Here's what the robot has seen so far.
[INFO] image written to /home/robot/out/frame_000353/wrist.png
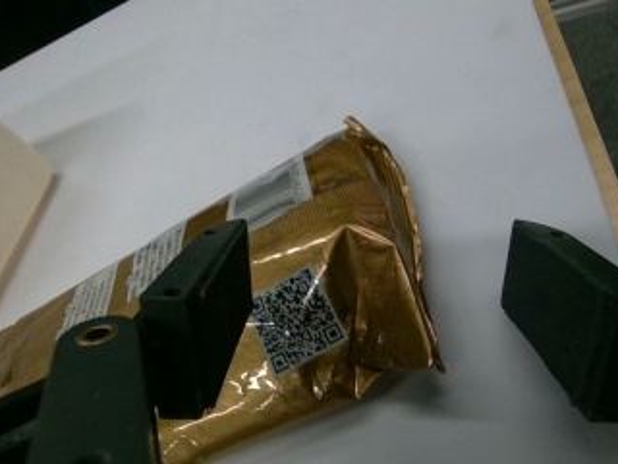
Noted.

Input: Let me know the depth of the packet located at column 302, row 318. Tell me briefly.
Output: 11.3 cm or so.
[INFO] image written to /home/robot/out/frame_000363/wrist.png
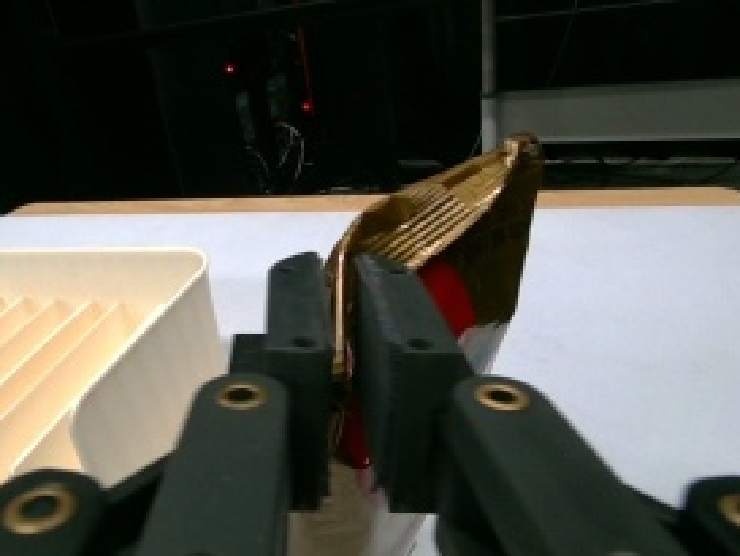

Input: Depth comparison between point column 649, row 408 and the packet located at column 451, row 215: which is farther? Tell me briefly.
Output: Point column 649, row 408 is further.
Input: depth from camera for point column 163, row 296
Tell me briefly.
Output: Roughly 31.2 cm from the viewpoint.
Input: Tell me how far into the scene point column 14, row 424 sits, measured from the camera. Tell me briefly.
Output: 24.8 cm or so.
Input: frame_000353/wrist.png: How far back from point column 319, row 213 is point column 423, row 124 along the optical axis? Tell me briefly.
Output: That's about 3.4 cm.
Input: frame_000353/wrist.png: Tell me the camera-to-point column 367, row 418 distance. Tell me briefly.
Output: It's about 11.3 cm away.
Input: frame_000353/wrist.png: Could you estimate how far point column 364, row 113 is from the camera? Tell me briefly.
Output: About 17.8 cm from the camera.
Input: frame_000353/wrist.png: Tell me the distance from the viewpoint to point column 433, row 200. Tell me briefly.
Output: Close to 13.9 cm.
